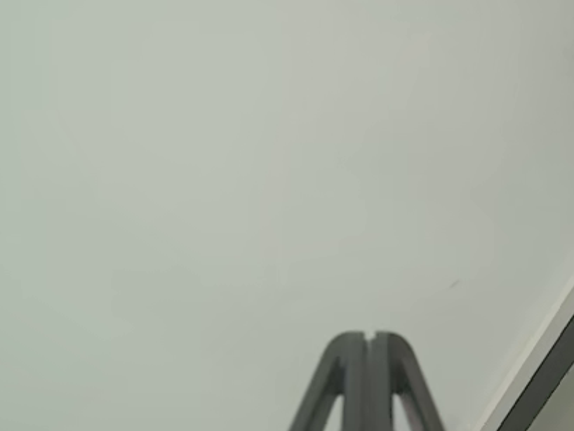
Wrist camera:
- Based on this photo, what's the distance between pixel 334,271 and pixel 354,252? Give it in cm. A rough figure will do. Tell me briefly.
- Measured in 3D, the distance from pixel 334,271 to pixel 354,252 is 3 centimetres.
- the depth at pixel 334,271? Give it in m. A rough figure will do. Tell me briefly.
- Pixel 334,271 sits 0.77 metres from the camera.
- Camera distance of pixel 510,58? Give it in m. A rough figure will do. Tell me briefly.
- In camera coordinates, pixel 510,58 has a depth of 0.67 metres.
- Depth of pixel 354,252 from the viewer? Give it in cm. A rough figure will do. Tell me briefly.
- Looking through the camera, pixel 354,252 is about 76 centimetres away.
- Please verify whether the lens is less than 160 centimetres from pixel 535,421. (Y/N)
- Y.
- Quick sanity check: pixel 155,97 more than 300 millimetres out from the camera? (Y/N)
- Y.
